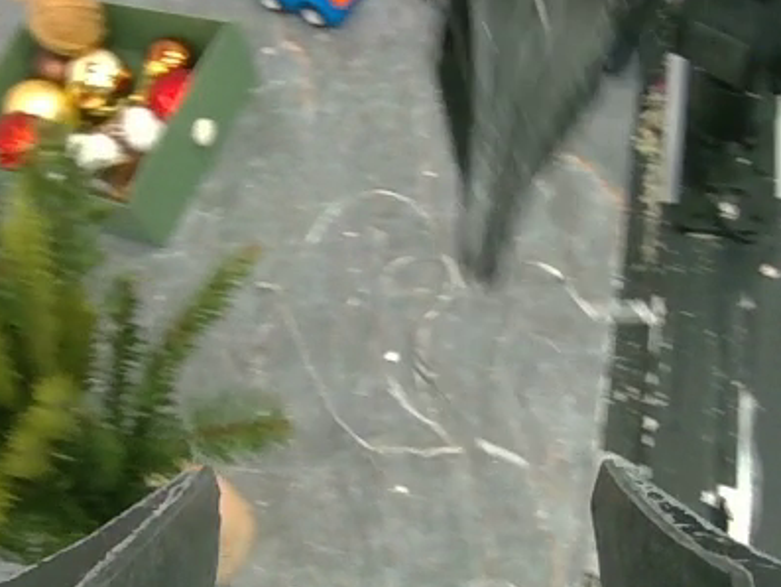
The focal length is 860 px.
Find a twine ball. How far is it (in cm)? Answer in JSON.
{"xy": [63, 6], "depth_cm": 68.6}
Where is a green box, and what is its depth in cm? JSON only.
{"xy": [174, 168], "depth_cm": 66.3}
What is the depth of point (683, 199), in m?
0.618
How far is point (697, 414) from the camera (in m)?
0.558
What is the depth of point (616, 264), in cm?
61.2
